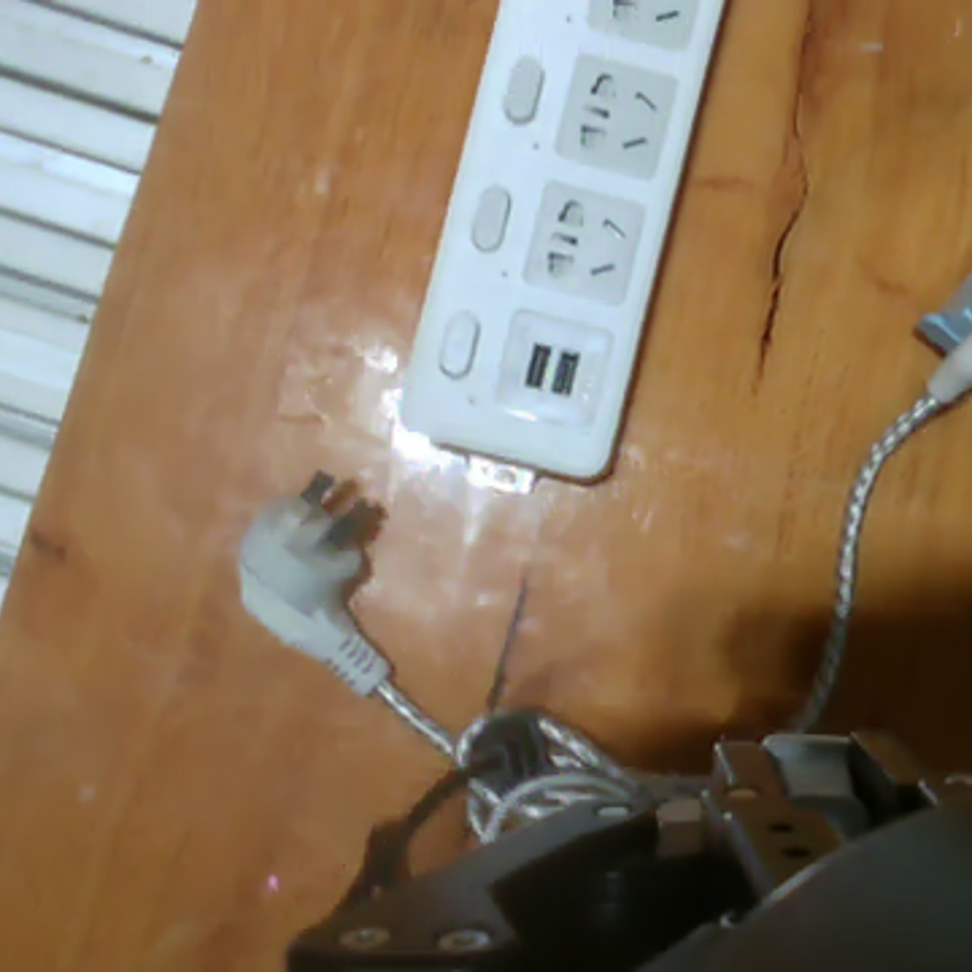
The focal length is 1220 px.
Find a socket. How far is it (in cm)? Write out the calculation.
Location: (614, 130)
Edges: (604, 169), (630, 66)
Span in pixels = sqrt((630 - 604)^2 + (169 - 66)^2) = 106 px
Actual span: about 3.2 cm
Depth = focal length * actual span / span in pixels = 1220 * 3.2 / 106 = 36.8 cm
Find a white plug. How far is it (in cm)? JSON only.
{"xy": [301, 562], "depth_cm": 35.7}
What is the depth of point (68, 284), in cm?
39.6
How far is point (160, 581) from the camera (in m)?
0.387
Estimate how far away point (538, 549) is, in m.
0.387
